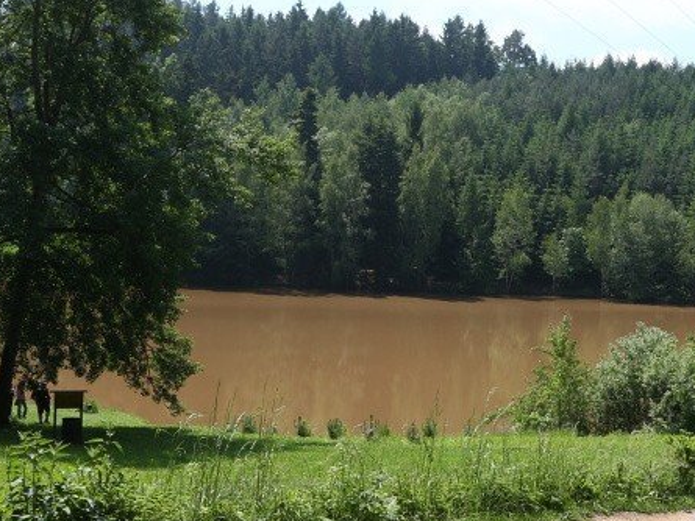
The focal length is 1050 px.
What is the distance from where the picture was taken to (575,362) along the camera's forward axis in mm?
25172

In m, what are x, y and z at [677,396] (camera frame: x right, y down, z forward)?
(7.64, 3.19, 23.60)

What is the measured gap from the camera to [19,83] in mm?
26772

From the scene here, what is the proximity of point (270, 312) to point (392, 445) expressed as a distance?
159 ft

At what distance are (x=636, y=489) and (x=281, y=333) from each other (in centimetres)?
4269

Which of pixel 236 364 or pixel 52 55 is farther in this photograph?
pixel 236 364

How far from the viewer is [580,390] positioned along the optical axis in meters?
24.6

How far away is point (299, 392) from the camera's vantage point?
115 ft

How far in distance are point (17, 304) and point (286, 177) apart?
714 cm

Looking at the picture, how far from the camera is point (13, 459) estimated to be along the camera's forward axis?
7.59 metres

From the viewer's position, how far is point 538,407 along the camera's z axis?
82.1 ft

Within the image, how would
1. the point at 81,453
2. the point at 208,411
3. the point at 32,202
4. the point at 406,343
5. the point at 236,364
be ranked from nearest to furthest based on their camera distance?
the point at 81,453 → the point at 32,202 → the point at 208,411 → the point at 236,364 → the point at 406,343

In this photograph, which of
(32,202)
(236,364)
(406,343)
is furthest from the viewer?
(406,343)

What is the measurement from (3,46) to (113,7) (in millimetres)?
2698

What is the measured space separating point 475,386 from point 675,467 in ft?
77.4

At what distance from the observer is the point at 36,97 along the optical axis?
26.7m

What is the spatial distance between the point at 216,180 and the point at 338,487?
57.3 feet

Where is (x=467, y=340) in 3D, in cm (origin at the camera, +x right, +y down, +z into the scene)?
(643, 429, 5566)

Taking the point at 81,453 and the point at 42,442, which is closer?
the point at 42,442

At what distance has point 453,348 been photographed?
167 feet

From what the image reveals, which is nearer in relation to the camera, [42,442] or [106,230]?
[42,442]

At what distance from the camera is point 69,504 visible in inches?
300

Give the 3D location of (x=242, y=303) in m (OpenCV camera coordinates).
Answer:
(-7.17, 3.04, 76.20)
